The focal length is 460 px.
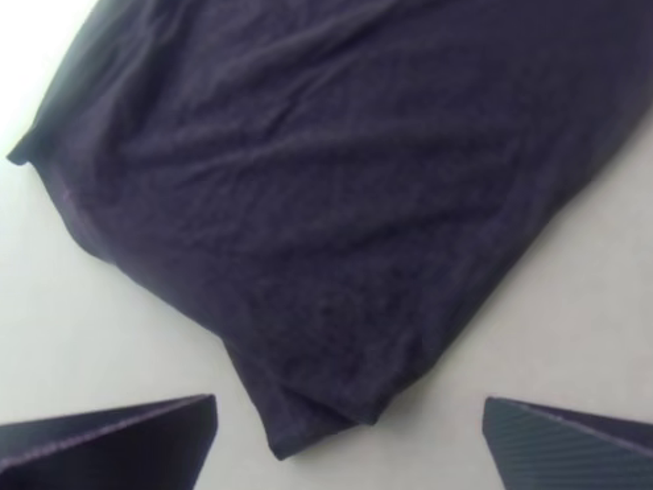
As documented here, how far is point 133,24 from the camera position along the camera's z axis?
0.34 metres

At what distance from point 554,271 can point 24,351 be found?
0.40 metres

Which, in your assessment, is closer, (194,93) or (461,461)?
(461,461)

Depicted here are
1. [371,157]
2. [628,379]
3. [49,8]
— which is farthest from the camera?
[49,8]

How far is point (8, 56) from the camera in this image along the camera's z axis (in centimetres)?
43.0

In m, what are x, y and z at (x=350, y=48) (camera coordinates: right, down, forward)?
(0.014, -0.126, 0.271)

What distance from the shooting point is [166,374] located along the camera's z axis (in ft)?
0.89

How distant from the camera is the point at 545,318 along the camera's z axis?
0.21 metres

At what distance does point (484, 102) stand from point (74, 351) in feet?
1.07

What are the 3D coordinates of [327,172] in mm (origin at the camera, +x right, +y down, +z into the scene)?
(1, -42, 260)

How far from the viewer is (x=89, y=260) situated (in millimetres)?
310

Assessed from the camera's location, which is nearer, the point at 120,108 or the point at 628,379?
the point at 628,379

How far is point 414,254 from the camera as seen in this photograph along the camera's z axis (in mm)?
237

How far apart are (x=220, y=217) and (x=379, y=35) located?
15.2 centimetres

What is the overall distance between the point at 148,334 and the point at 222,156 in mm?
125

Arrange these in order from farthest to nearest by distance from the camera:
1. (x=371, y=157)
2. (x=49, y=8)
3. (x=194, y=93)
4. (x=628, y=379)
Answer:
(x=49, y=8)
(x=194, y=93)
(x=371, y=157)
(x=628, y=379)

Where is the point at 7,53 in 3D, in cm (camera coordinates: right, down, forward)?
(-40.3, -25.3, 43.5)

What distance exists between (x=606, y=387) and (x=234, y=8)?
35.1cm

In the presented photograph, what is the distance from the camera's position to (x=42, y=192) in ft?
1.13

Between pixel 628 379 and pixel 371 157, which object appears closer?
pixel 628 379

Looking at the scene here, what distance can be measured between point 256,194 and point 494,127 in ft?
0.47

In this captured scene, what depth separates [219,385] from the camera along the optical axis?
259mm

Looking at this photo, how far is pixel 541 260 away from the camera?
0.22 m
